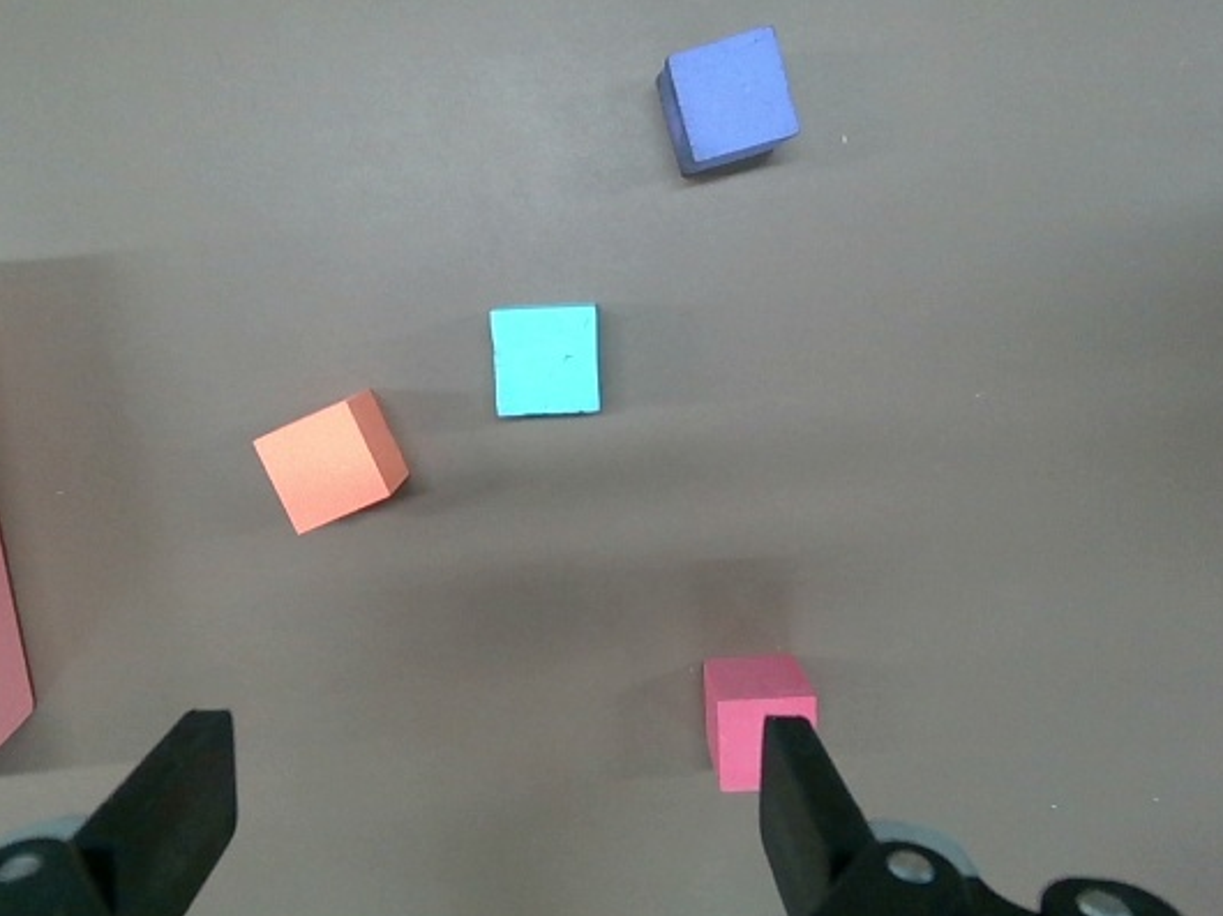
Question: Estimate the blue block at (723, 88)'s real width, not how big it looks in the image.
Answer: Around 0.066 m

